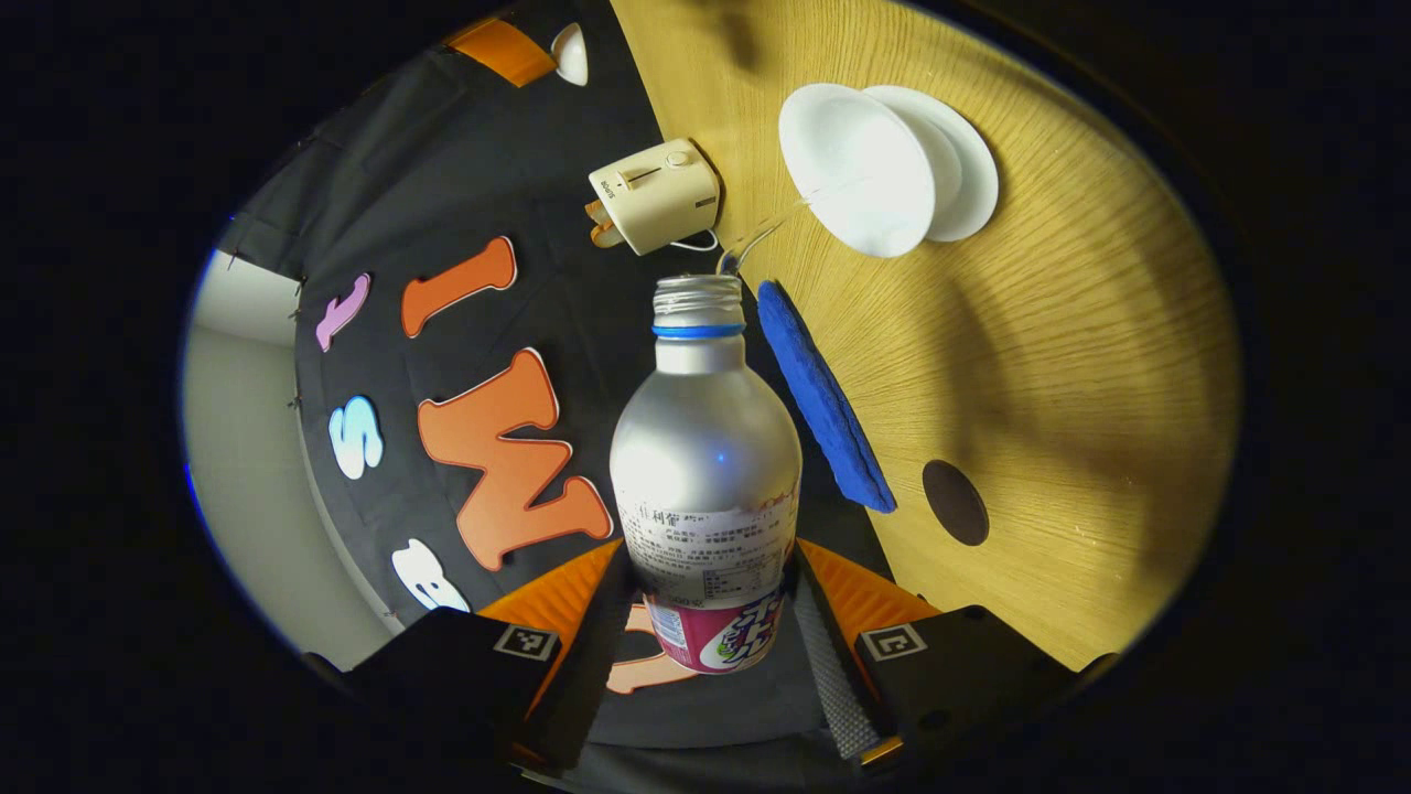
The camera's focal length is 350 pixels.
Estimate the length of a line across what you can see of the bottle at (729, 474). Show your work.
True size ≈ 5.1 cm
Endpoints: (611, 474), (799, 474)
Size in the image = 799 - 611 = 188 px
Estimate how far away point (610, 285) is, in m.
0.53
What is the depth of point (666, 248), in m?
0.55
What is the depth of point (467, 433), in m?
0.48
